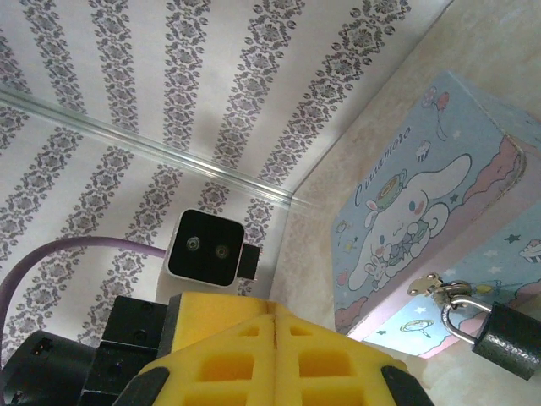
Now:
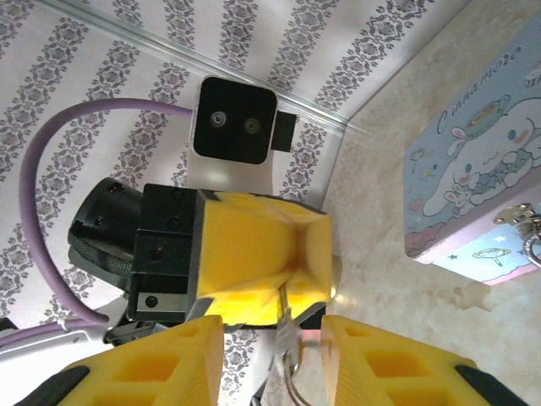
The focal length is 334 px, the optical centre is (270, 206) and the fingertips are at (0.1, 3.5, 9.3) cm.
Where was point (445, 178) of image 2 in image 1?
[364, 250]
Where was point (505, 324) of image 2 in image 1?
[445, 402]
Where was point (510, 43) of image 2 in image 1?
[403, 124]
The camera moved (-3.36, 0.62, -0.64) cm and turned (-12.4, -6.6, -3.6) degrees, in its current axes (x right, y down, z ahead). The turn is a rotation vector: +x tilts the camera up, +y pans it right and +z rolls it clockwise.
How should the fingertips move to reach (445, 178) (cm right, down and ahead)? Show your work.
Same point in image 1: (364, 250)
Lens distortion: small
Without the rotation = (364, 250) rotated by (12.4, 6.6, 3.6) degrees = (406, 185)
Shift in x = 406 - 445 = -39 px
Pixels from centre = 406 - 270 = 136 px
Depth = (focal length · move right - pixels from centre · move ahead) / shift = (334 · (-3.36) - 136 · (-0.64)) / (-39) = (-1122.24 - (-87.04)) / (-39) = -1035.2 / (-39) = 26.5 cm
Right of the camera = (x - centre x) · depth / focal length = (445 - 270) · 26.5 / 334 = 13.9 cm
Down from the camera = (y - centre y) · depth / focal length = (178 - 206) · 26.5 / 334 = -2.2 cm
From the fingertips = (right, down, depth) - fingertips = (13.9, -2.2, 26.5) - (0.1, 3.5, 9.3) = (13.8, -5.7, 17.2) cm
Would the fingertips close on that exact spot? no
